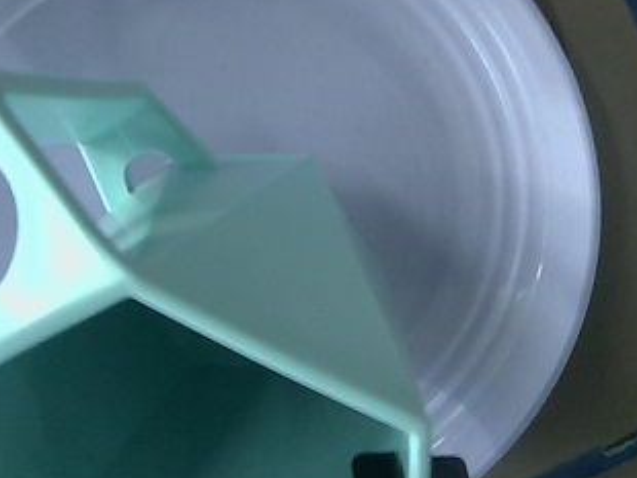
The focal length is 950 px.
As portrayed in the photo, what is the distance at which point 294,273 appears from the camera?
0.574 feet

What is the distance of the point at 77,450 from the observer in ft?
0.671

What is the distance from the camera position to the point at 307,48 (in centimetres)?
23.9

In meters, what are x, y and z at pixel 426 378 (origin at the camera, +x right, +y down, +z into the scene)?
(0.030, 0.039, 0.271)

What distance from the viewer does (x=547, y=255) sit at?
0.813ft

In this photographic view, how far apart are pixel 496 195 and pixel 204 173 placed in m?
0.077

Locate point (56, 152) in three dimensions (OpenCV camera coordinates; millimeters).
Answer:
(-65, -22, 238)

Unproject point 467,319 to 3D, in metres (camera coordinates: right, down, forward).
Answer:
(0.041, 0.022, 0.264)

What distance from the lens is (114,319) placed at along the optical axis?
8.81 inches

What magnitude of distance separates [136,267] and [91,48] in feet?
0.369

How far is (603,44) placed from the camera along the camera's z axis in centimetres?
24.6

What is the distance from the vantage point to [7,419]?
0.184 m

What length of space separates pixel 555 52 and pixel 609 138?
43 millimetres

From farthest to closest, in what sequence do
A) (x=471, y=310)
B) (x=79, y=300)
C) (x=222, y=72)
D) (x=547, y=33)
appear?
(x=471, y=310)
(x=222, y=72)
(x=547, y=33)
(x=79, y=300)

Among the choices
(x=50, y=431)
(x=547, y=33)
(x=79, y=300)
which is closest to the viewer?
(x=79, y=300)

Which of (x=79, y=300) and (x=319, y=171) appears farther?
(x=319, y=171)

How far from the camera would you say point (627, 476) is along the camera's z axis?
29.9cm

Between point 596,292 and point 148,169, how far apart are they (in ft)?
0.430

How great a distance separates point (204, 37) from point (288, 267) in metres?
0.086

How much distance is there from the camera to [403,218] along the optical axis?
0.258 m

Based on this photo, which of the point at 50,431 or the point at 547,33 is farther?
the point at 547,33

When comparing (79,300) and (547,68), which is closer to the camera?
(79,300)

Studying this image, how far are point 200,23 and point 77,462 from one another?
0.108 meters
